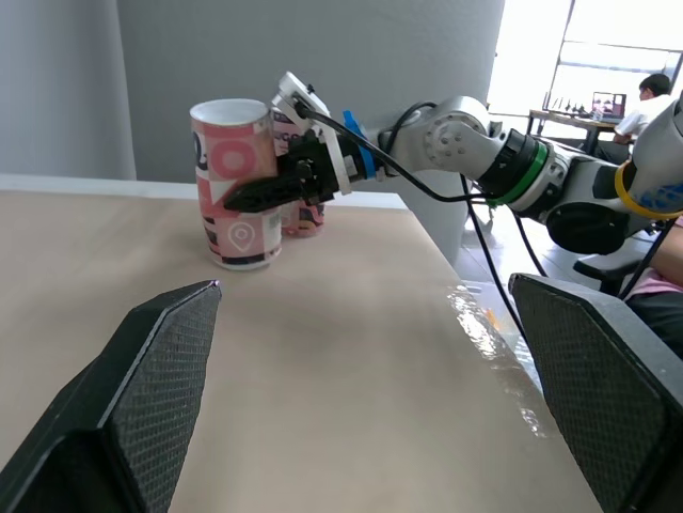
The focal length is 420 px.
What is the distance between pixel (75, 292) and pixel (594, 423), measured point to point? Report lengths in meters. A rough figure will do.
about 0.39m
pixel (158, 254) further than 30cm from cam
yes
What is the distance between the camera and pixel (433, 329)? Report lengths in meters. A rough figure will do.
about 0.35m
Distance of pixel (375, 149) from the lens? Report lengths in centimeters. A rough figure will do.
about 37cm
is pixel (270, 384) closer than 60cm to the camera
yes
